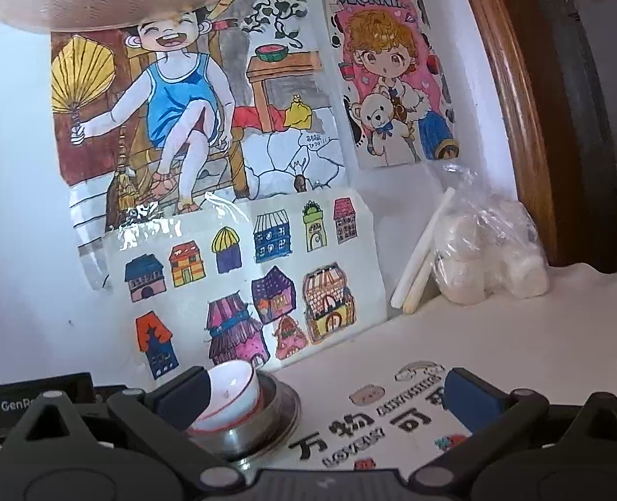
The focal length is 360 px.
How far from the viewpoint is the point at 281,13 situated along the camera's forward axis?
46.2cm

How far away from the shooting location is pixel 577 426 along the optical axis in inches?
2.21

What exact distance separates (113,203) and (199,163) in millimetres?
114

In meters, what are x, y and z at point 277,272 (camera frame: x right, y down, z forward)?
(-0.041, 0.029, 0.478)

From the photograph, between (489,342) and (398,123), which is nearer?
(489,342)

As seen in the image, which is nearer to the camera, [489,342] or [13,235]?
[13,235]

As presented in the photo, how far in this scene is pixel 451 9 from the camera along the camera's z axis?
629 millimetres

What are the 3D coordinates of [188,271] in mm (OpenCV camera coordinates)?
(-144, 23, 422)

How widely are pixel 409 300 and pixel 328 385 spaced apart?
220mm

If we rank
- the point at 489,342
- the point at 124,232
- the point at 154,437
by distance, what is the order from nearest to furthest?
the point at 154,437 → the point at 124,232 → the point at 489,342

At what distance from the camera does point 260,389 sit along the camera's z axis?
12.38 inches

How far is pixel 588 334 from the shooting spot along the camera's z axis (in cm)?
35.2

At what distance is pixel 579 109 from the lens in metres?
0.64

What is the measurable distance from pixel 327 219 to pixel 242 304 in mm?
166

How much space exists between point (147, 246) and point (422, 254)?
0.42 m

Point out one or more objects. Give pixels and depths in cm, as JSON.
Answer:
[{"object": "white printed tablecloth", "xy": [570, 344], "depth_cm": 35.0}]

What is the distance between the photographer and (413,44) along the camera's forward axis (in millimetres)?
589

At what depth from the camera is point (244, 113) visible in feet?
1.48
